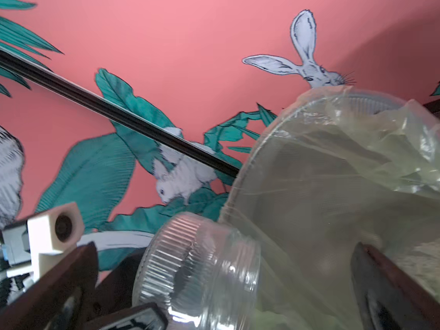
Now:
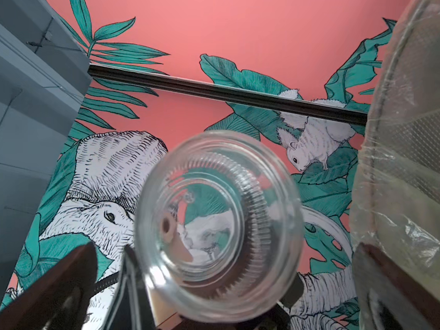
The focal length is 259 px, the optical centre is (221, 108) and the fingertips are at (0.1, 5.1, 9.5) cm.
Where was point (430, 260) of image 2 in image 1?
[249, 293]
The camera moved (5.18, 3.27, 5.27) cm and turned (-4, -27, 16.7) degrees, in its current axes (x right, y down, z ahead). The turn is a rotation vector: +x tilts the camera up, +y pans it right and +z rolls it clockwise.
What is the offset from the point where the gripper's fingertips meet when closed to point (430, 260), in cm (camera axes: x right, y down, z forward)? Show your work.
Same point in image 1: (249, 293)
Lens distortion: small, but non-square pixels can throw off triangulation
Depth by eye ≈ 18.4 cm
Right of the camera ≈ 14.8 cm
Down from the camera ≈ 10.1 cm
Offset = (right, down, depth) - fingertips = (14.8, 10.1, 18.4) - (0.1, 5.1, 9.5) = (14.7, 5.0, 8.9) cm
Between the fingers? no
